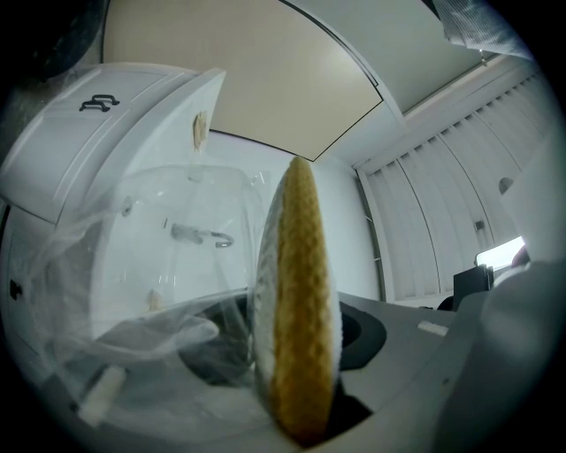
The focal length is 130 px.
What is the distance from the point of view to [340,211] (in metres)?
1.291

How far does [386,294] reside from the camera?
118.9 cm

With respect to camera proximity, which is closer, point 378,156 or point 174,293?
point 174,293

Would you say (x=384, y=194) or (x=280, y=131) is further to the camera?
(x=384, y=194)

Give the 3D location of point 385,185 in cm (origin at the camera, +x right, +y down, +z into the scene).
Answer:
(142.2, -55.1, 157.1)

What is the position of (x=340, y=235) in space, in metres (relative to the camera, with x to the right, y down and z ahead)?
(0.525, 0.103, 1.167)

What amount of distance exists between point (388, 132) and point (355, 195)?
0.932m

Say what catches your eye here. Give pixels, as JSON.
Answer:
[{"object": "clear plastic bag", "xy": [151, 275]}, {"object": "white sink", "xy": [183, 206]}, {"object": "slipper", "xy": [300, 302]}]

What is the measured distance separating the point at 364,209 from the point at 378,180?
49.7 cm

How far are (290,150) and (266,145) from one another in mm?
232

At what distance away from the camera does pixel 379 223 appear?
147.6 cm

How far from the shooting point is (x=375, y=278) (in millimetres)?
1318

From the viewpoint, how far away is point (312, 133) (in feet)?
3.211

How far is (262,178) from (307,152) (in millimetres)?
612

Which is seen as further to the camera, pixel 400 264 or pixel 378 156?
pixel 378 156

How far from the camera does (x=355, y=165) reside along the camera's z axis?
1.776 metres

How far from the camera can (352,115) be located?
83.9 cm

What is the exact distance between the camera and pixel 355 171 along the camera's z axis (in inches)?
73.26
